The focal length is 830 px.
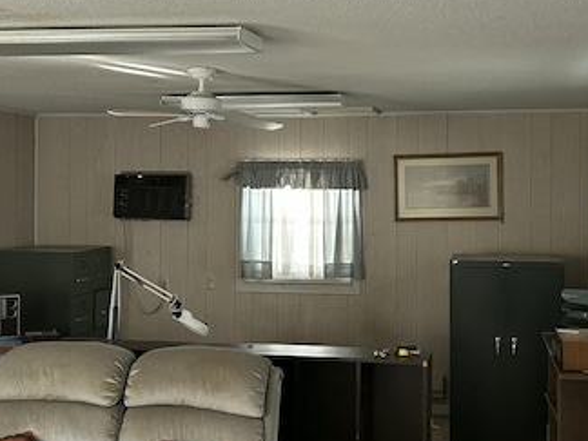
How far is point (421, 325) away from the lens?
6751mm

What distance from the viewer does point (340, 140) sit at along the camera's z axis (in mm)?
6913

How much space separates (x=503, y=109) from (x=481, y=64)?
2302 millimetres

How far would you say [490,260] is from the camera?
19.1 ft

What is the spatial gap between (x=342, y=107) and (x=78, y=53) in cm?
271

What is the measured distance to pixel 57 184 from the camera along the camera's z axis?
7.46 m

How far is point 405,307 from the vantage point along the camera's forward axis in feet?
22.3

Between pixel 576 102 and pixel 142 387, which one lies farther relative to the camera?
pixel 576 102

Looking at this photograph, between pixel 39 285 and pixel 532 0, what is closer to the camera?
pixel 532 0

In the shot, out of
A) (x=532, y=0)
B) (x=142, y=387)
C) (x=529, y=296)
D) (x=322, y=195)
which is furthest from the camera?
(x=322, y=195)

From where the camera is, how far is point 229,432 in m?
3.81

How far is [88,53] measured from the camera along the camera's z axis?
3.61m

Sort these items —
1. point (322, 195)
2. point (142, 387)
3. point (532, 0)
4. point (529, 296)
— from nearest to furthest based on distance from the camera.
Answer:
point (532, 0), point (142, 387), point (529, 296), point (322, 195)

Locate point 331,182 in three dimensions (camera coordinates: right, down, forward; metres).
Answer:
(0.31, -0.31, 6.83)

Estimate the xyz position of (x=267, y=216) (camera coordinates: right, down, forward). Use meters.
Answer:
(-0.21, -0.03, 7.00)

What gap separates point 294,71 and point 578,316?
7.58 ft

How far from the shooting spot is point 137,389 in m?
3.99

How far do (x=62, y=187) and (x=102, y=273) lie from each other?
3.00 feet

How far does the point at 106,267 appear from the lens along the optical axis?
719cm

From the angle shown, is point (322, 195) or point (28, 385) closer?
point (28, 385)

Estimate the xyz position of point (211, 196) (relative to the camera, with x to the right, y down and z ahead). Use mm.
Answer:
(-697, -202, 7162)

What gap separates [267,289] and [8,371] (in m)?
3.12

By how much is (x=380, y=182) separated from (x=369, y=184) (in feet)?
0.30
